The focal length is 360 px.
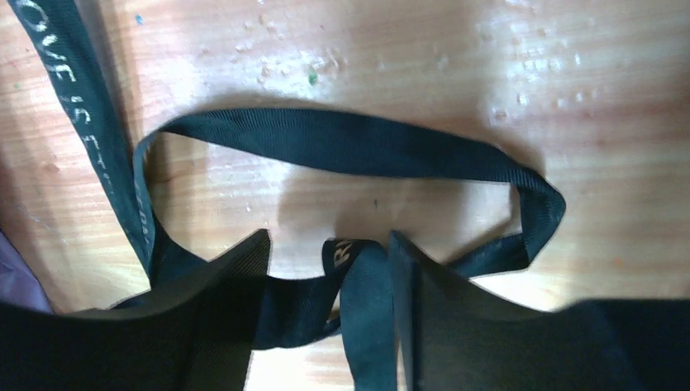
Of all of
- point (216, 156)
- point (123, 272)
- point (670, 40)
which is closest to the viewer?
point (670, 40)

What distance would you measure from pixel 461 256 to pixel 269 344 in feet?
0.36

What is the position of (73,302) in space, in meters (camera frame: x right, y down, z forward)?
(-0.176, 0.069, 0.227)

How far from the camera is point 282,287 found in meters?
0.17

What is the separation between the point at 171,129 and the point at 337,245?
0.08 meters

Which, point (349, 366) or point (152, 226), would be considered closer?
point (152, 226)

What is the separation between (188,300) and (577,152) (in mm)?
125

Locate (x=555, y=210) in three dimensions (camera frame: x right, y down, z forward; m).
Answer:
(0.073, 0.005, 0.123)

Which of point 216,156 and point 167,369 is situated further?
point 216,156

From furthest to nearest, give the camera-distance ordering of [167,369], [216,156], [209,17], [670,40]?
[216,156] → [209,17] → [670,40] → [167,369]

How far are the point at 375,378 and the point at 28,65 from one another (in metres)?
0.21

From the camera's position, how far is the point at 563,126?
0.12 metres

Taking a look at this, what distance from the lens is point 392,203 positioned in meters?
0.14

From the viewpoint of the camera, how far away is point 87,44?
0.407ft

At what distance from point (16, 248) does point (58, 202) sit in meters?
0.06

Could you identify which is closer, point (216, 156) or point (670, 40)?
point (670, 40)

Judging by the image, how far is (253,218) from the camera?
16.1cm

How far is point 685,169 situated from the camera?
0.12 metres

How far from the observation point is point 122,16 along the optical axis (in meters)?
0.13

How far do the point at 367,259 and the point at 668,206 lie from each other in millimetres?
109

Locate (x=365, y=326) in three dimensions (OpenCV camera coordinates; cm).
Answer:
(1.0, 6.2, 16.7)

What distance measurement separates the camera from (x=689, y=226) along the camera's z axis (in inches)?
4.87

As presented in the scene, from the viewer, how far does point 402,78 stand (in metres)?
0.12
